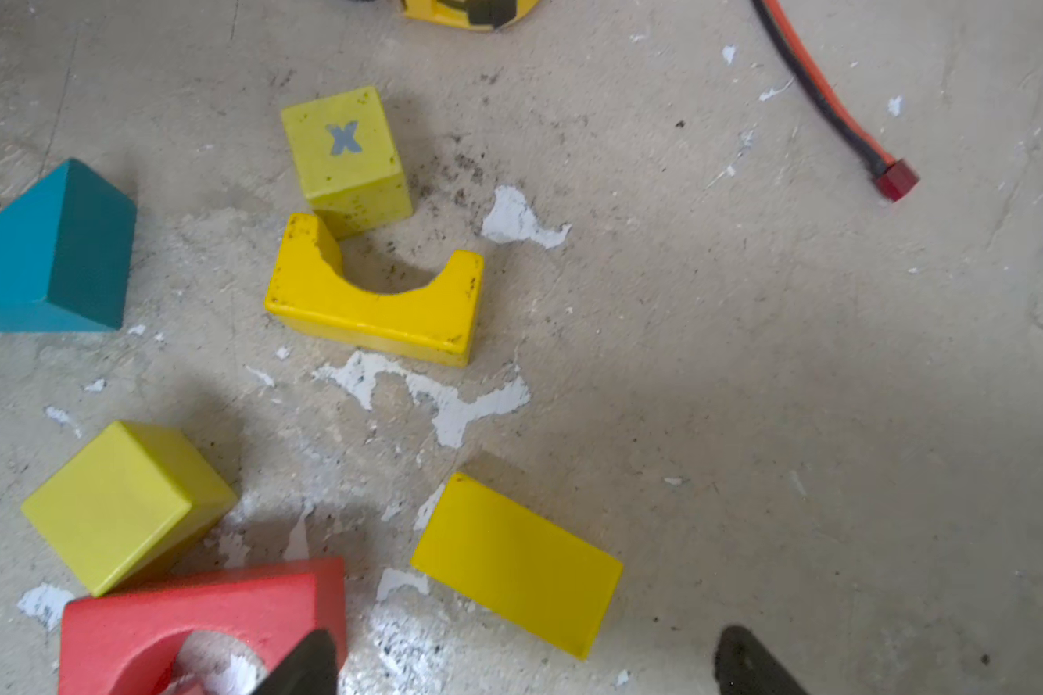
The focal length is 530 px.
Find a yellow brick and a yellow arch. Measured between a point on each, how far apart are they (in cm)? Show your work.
Yellow brick: at (515, 564), depth ≈ 15.5 cm
Yellow arch: at (368, 309), depth ≈ 14.9 cm
Difference in the image plane ≈ 8.1 cm
Depth difference = 15.5 - 14.9 = 0.6 cm
Straight-line distance = √(difference in the image plane² + depth difference²) = √(8.1² + 0.6²) = 8.1 cm
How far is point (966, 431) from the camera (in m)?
0.193
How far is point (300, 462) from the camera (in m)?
0.168
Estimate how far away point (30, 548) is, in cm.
15.6
